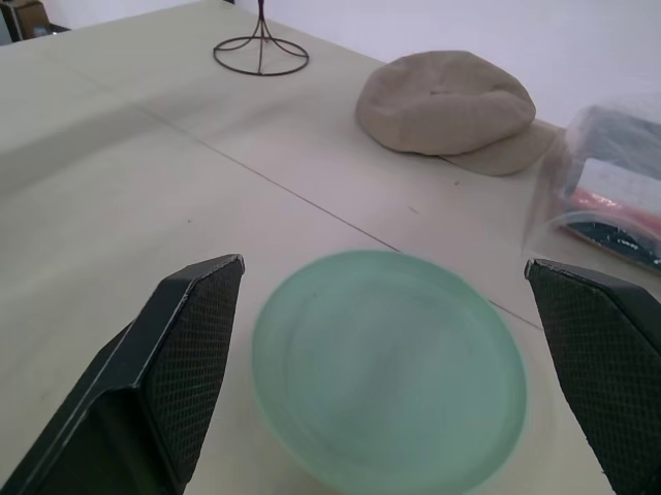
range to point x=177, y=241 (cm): 36.3
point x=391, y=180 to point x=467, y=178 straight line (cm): 9.7
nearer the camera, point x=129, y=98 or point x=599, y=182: point x=599, y=182
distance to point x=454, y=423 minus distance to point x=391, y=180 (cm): -19.9
